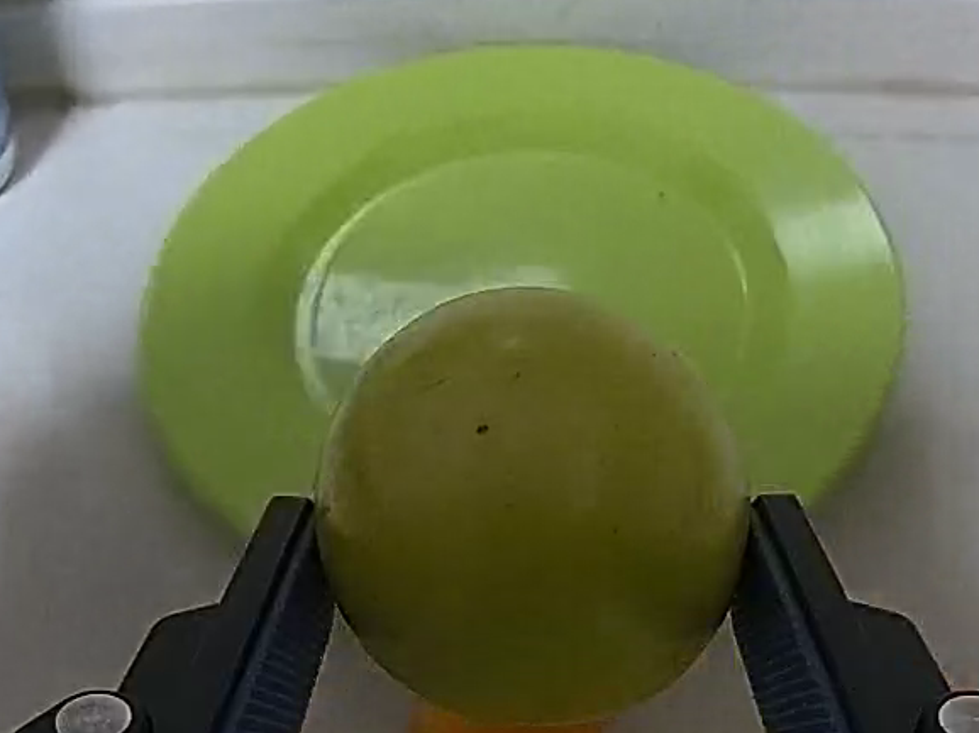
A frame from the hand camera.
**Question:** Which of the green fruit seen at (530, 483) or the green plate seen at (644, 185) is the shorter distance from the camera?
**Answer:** That's the green fruit.

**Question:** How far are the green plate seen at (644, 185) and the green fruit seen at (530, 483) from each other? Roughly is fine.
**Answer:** Roughly 25 cm.

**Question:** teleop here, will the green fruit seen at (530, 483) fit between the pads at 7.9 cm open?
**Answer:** yes

